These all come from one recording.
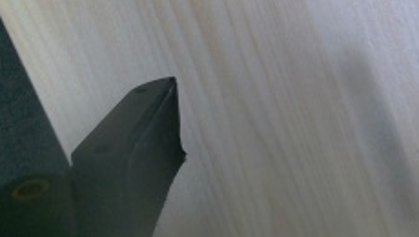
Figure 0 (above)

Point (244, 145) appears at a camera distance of 156 millimetres.
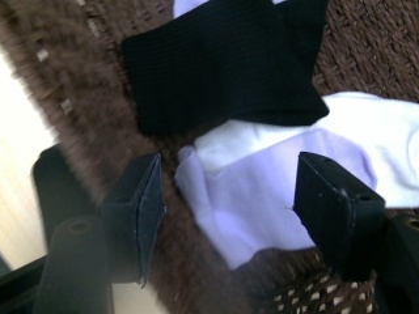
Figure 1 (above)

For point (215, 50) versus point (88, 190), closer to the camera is point (88, 190).
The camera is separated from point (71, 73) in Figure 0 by 160 millimetres.
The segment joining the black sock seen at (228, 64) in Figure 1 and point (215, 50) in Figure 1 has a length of 13 millimetres.
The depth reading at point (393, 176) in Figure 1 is 205 millimetres.
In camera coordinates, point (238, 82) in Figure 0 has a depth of 150 millimetres.
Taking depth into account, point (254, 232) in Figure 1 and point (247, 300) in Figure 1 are 57 millimetres apart.
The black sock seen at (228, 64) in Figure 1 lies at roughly 179 millimetres from the camera.
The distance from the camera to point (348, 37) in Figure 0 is 137 millimetres.
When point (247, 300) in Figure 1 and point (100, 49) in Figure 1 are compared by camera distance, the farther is point (247, 300) in Figure 1.
